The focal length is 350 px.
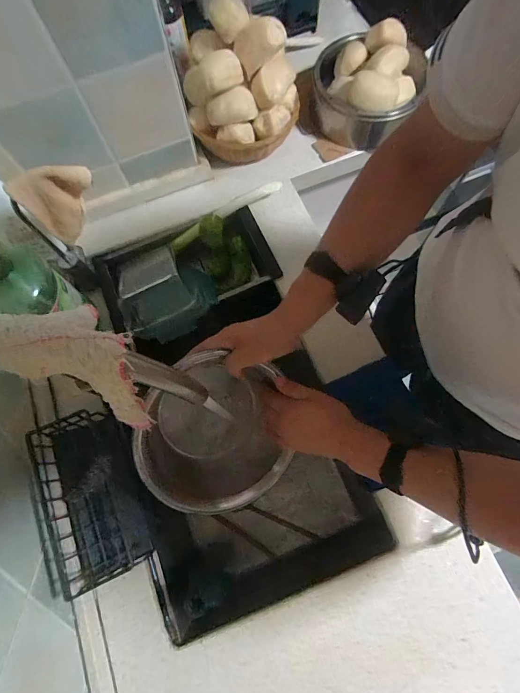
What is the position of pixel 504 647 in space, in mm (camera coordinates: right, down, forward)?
(343, 423, 501)

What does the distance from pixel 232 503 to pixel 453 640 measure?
36.4 centimetres

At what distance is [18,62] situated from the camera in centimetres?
47.5

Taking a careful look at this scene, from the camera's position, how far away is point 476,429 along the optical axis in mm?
586

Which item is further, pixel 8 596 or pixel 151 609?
pixel 151 609

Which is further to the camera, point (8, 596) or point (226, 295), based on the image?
point (226, 295)

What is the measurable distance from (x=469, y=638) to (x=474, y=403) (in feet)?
1.08

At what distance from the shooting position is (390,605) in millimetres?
521

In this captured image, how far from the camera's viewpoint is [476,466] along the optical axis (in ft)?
1.29

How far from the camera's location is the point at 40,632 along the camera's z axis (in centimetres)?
44.2

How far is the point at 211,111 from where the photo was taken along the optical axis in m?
0.67

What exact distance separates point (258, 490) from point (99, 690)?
1.094 feet

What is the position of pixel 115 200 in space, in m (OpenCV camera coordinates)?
(-0.297, -0.299, 0.722)

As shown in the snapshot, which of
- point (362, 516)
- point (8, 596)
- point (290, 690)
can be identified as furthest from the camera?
point (362, 516)

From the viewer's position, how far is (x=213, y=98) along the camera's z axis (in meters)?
0.65

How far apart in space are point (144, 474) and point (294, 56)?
991 millimetres

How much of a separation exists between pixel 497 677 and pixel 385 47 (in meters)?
1.07

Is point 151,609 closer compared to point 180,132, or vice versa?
point 151,609

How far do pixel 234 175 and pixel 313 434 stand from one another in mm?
581

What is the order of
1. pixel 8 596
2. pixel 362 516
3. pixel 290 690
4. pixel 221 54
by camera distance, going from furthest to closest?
1. pixel 362 516
2. pixel 221 54
3. pixel 290 690
4. pixel 8 596

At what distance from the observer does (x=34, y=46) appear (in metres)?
0.47

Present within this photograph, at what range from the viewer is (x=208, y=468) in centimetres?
59.7

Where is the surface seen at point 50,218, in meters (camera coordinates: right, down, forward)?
(-0.320, -0.195, 0.536)
